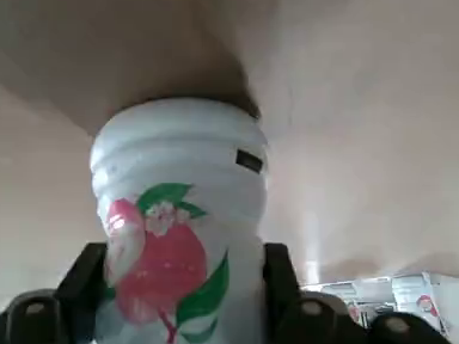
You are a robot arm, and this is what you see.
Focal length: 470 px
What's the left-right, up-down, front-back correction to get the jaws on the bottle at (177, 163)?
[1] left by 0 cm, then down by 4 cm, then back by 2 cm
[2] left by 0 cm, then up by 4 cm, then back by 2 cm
[2]
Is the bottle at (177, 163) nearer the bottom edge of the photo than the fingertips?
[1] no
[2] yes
[1]
